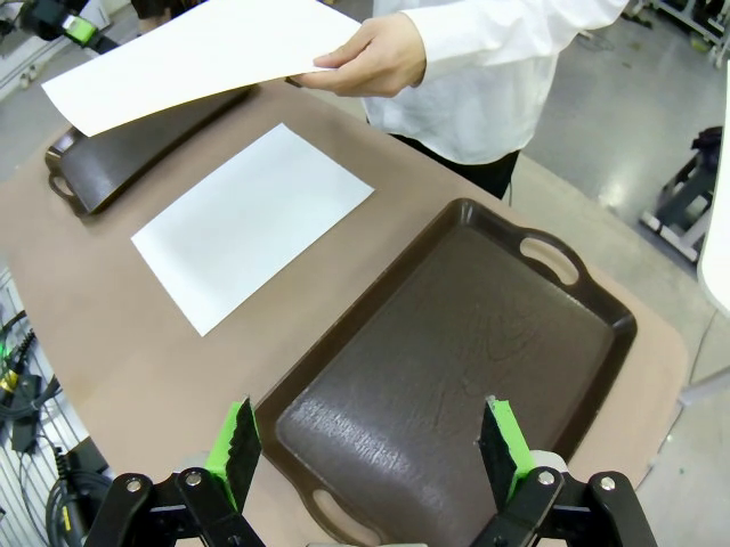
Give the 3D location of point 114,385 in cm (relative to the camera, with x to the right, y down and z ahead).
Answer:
(-31.5, 12.6, 43.7)

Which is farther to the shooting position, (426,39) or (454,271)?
(454,271)

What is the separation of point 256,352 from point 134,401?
0.169 metres

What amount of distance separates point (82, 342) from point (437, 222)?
0.497 meters

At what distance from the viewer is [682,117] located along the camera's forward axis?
6.645 feet

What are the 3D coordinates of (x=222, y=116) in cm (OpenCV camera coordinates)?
(-24.8, -28.9, 64.1)

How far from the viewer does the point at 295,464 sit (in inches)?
15.33

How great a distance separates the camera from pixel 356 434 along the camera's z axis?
0.407m

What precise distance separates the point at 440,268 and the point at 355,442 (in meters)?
0.226

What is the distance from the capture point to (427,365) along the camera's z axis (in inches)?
17.25

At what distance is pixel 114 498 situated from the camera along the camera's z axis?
76mm

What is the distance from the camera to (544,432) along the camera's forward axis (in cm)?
39.7

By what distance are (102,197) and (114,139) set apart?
0.147m

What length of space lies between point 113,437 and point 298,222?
0.364m

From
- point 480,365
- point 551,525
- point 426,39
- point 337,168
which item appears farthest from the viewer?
point 337,168

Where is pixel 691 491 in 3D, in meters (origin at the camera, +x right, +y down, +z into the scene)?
(1.248, 0.797, 1.074)

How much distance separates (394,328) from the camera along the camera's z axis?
458 mm

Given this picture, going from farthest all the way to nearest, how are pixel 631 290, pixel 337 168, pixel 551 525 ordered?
pixel 631 290
pixel 337 168
pixel 551 525

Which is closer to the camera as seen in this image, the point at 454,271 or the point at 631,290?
the point at 454,271

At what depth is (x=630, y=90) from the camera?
2108mm

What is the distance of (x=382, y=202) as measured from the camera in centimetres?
54.4

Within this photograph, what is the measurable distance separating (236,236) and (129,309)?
0.177 meters

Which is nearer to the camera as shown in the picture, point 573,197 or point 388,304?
point 388,304
